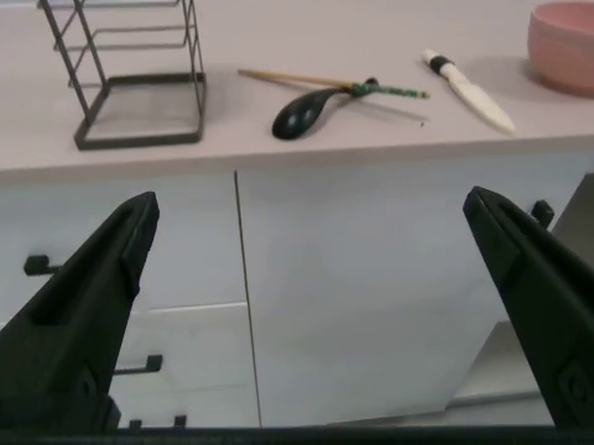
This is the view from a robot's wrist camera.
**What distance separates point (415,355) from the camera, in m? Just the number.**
0.673

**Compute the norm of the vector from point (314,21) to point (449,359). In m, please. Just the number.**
0.635

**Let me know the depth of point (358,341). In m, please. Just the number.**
0.621

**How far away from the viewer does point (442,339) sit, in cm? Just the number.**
65.0

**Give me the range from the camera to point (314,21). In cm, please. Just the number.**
72.9

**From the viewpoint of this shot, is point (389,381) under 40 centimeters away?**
No.

